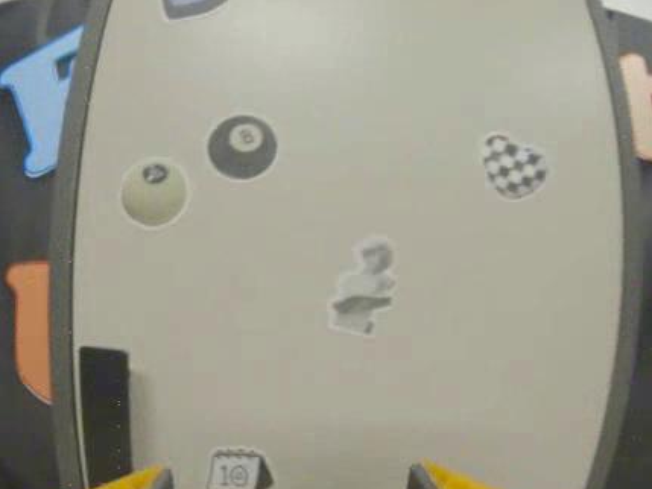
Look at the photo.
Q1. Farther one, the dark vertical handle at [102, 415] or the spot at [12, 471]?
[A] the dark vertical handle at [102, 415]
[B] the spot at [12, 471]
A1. B

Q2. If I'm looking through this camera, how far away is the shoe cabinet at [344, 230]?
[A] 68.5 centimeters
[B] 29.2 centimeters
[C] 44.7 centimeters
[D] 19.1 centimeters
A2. B

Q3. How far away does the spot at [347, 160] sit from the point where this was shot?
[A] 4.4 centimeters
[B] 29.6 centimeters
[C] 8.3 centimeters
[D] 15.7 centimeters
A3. B

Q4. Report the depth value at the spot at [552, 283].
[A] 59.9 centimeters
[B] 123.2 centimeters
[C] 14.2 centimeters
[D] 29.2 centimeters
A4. D

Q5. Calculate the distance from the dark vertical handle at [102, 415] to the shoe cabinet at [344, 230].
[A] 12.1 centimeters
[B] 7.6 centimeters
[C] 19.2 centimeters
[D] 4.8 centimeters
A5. C

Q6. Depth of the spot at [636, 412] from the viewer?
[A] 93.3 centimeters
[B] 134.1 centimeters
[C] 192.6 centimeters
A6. A

